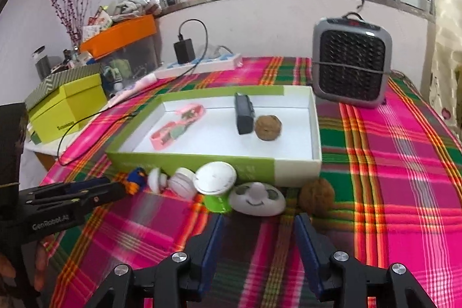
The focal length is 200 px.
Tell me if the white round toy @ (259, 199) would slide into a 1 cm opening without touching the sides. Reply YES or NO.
NO
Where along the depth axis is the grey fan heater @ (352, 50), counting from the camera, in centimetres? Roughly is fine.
22 cm
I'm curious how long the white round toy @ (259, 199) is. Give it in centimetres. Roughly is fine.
4 cm
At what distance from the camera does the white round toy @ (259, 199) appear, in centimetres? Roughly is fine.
15 cm
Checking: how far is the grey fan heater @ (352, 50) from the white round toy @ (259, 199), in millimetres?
231 mm
